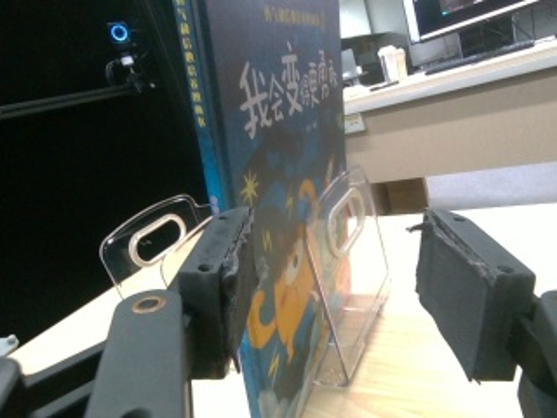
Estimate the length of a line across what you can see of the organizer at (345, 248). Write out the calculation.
Physical span ≈ 16.5 cm
Opposite edges: (343, 173), (353, 373)
Span in pixels = sqrt((353 - 343)^2 + (373 - 173)^2) = 200 px
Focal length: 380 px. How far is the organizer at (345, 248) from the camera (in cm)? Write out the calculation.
Depth = focal length * physical span / span in pixels = 380 * 16.5 / 200 = 31.4 cm
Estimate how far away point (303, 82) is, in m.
0.243
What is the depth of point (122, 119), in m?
1.506
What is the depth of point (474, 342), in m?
0.079
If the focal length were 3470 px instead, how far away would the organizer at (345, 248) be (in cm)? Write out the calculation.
Depth = focal length * physical span / span in pixels = 3470 * 16.5 / 200 = 286.3 cm
